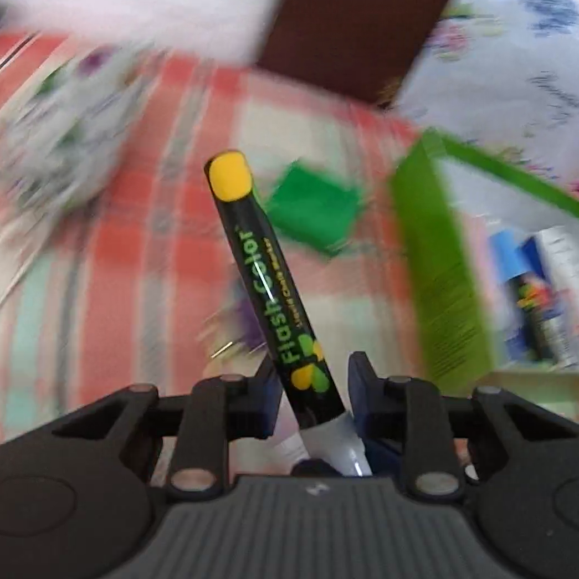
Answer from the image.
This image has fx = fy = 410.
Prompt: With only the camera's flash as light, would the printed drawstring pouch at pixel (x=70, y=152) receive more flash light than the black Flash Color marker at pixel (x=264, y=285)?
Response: no

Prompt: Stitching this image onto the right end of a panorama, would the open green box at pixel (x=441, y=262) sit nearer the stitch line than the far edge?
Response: no

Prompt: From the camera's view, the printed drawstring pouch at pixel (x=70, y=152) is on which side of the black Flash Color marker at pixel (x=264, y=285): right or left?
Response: left

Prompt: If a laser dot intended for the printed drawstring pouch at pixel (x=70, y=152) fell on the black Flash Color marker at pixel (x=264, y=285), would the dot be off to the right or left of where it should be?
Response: right

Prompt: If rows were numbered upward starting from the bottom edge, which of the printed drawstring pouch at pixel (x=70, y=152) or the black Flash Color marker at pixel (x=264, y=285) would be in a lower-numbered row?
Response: the black Flash Color marker

